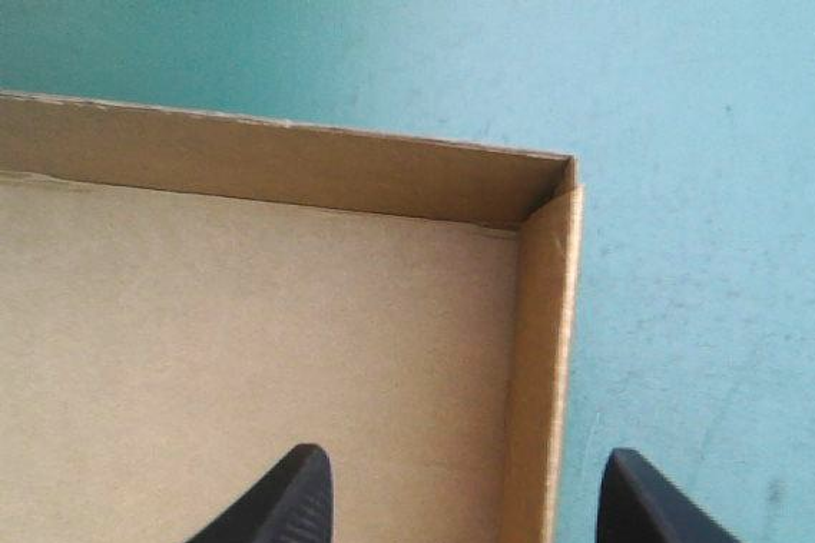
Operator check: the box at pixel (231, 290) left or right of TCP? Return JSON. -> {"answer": "left"}
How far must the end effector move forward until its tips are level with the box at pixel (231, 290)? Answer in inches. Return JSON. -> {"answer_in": 5.8}
